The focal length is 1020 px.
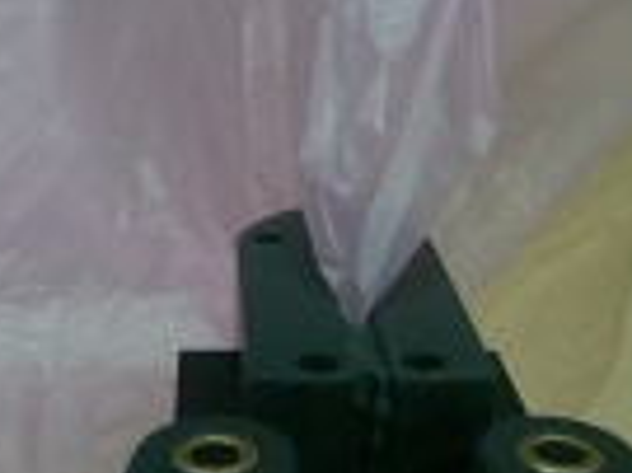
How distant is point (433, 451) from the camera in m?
0.08

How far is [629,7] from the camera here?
13.0cm

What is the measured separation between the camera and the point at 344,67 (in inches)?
4.53

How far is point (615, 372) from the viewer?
18.5cm

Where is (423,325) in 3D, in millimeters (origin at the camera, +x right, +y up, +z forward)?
(10, -8, 93)

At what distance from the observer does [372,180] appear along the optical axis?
107 millimetres

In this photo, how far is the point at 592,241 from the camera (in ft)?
0.67

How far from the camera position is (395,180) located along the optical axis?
4.19 inches

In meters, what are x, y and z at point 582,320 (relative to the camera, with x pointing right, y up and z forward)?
(0.049, -0.016, 0.192)

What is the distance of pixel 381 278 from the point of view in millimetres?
100

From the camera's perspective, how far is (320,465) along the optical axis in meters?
0.08
